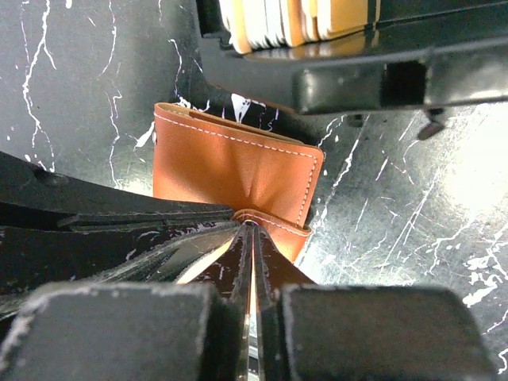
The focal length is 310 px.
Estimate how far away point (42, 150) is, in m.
0.186
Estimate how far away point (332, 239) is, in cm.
16.2
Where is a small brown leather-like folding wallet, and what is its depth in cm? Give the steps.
Location: (210, 159)
Edges: (154, 158), (309, 205)
Size in pixels = √((309 - 154)² + (205 - 158)²) = 162 px
Physical size ≈ 7.8 cm
Distance from the camera = focal length · physical size / size in pixels = 310 · 7.8 / 162 = 14.9 cm
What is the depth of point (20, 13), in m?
0.146
